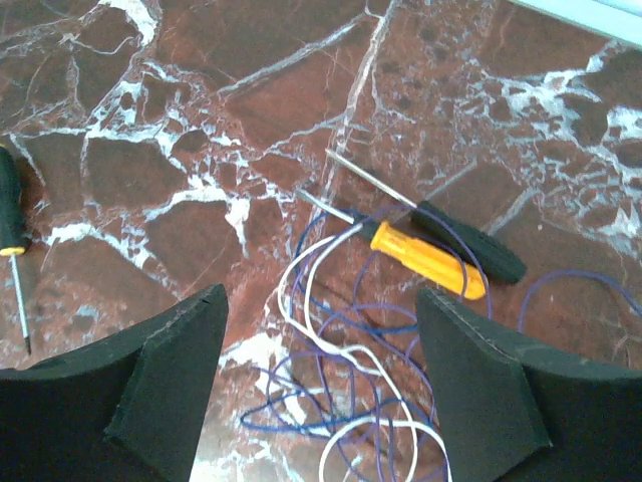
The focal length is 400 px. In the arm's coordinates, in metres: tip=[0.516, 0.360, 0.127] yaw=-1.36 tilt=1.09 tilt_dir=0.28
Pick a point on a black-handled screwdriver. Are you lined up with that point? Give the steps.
Black-handled screwdriver: at (466, 242)
Spot straight below the gripper: (339, 306)
Error right in the image ~ 0.079 m
Error up in the image ~ 0.035 m
Image right, in the arm's axes = (cos(yaw), sin(yaw)) = (cos(-1.36), sin(-1.36)) = (0.209, -0.978)
Image up, in the arm's axes = (-sin(yaw), cos(yaw)) = (0.978, 0.209)
Move = error right * image right + error up * image up = 0.079 * (0.209, -0.978) + 0.035 * (0.978, 0.209) = (0.051, -0.070) m
Target = tip + move = (0.516, 0.360) + (0.051, -0.070) = (0.567, 0.290) m
Length of the move = sqrt(0.051**2 + (-0.070)**2) = 0.087 m
Lined up (within 0.02 m)? 0.087 >= 0.02, so no
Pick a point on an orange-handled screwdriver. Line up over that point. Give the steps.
Orange-handled screwdriver: at (426, 261)
Spot straight below the gripper: (339, 306)
Error right in the image ~ 0.054 m
Error up in the image ~ 0.024 m
Image right, in the arm's axes = (cos(yaw), sin(yaw)) = (cos(-1.36), sin(-1.36)) = (0.209, -0.978)
Image up, in the arm's axes = (-sin(yaw), cos(yaw)) = (0.978, 0.209)
Move = error right * image right + error up * image up = 0.054 * (0.209, -0.978) + 0.024 * (0.978, 0.209) = (0.035, -0.048) m
Target = tip + move = (0.516, 0.360) + (0.035, -0.048) = (0.551, 0.312) m
Length of the move = sqrt(0.035**2 + (-0.048)**2) = 0.059 m
Already lined up (within 0.02 m)? 0.059 >= 0.02, so no
